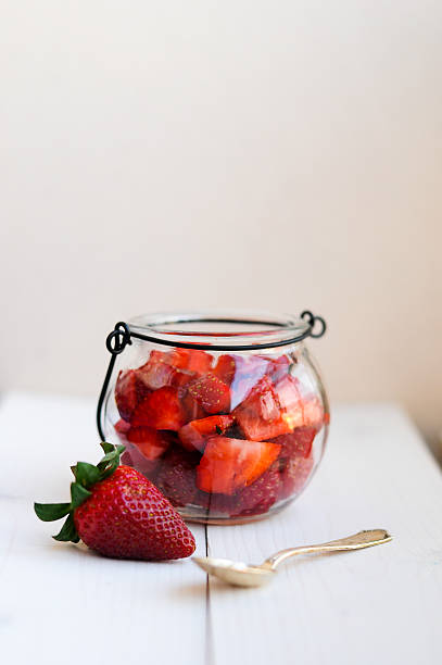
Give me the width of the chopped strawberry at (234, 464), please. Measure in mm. 20 millimetres
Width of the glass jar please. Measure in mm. 93 millimetres
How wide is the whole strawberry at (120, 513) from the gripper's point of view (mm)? 31 millimetres
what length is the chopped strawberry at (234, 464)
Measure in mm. 33 millimetres
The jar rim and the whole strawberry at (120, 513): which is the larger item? the jar rim
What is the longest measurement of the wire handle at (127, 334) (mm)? 89 millimetres
